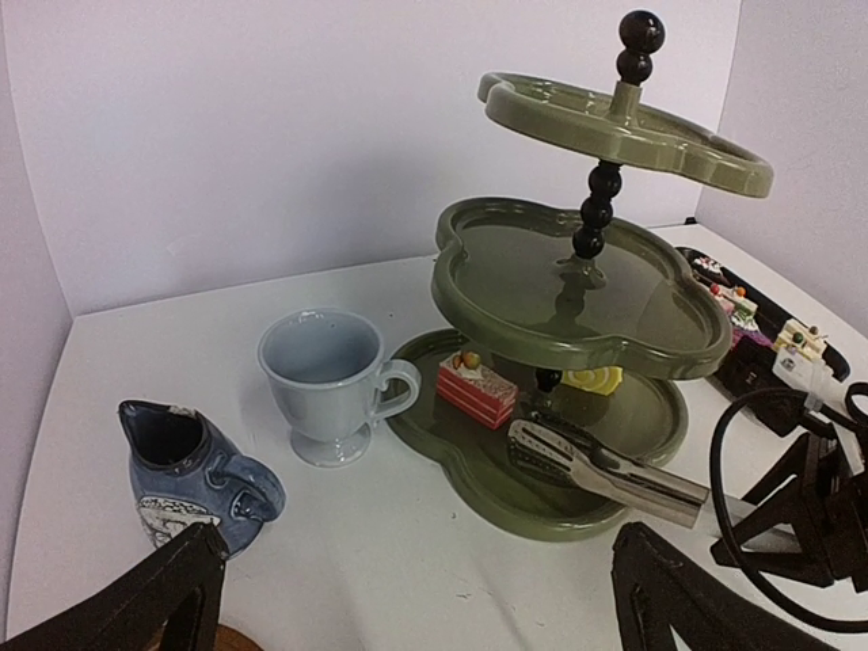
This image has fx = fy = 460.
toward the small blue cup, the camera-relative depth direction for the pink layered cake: closer
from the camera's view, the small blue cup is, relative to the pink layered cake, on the left.
